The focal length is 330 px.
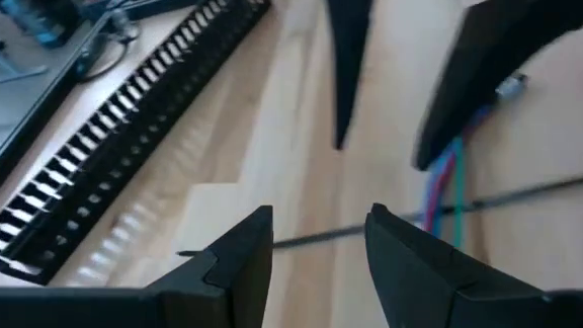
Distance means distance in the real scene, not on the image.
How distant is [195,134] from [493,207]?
256mm

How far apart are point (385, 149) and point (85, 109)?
38.3 cm

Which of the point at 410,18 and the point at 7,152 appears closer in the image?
the point at 410,18

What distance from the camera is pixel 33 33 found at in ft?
9.769

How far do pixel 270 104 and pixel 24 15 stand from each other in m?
3.724

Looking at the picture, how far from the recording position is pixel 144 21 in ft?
1.696

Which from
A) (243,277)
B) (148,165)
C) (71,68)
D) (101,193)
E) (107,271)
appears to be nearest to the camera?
(243,277)

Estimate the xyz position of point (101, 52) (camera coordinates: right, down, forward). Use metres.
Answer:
(-0.285, -0.168, 0.485)

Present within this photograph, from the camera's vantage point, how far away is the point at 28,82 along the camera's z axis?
2.936 meters

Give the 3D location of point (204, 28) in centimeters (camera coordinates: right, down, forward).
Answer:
(-9.3, -14.4, 34.8)

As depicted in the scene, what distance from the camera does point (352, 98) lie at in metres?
0.127

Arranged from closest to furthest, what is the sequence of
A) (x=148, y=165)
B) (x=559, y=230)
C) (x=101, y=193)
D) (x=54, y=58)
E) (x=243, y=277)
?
1. (x=243, y=277)
2. (x=559, y=230)
3. (x=101, y=193)
4. (x=148, y=165)
5. (x=54, y=58)

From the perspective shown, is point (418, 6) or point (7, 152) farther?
point (7, 152)

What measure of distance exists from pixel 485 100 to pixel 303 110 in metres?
0.188

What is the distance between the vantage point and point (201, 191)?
10.86 inches

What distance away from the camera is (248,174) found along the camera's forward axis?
0.890 ft

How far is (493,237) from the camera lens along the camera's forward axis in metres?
0.188

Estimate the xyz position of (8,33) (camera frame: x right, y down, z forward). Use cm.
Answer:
(-268.3, -123.3, 304.3)

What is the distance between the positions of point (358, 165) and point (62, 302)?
0.732ft

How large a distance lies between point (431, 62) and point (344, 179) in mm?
135

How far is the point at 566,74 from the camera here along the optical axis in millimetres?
236

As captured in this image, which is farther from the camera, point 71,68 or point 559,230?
point 71,68

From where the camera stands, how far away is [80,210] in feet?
0.927
